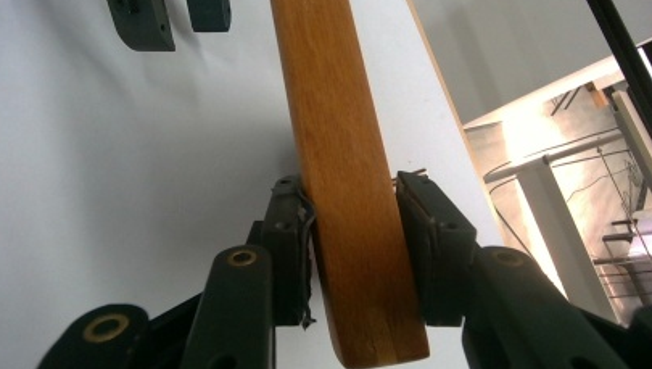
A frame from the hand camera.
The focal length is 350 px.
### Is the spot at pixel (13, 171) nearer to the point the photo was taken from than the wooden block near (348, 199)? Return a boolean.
False

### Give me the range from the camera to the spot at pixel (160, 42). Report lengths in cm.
Looks like 15.3cm.

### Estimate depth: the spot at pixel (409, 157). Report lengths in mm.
It's roughly 339mm from the lens.

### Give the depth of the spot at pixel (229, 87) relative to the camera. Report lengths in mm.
I'd estimate 224mm.

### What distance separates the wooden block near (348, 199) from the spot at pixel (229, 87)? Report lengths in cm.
~16.4cm

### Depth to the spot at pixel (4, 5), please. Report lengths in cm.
The spot at pixel (4, 5) sits about 15.5cm away.

